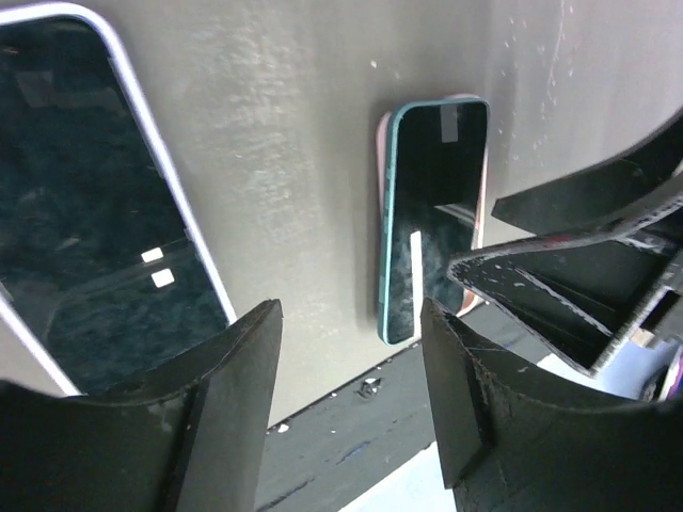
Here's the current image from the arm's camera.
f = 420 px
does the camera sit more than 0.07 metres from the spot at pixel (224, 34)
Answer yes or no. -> yes
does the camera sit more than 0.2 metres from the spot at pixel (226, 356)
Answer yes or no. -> no
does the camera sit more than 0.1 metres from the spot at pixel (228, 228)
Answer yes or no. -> yes
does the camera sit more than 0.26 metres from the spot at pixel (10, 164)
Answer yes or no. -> no
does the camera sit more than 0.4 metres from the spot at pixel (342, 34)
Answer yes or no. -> no
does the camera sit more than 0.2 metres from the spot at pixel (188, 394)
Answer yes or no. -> no
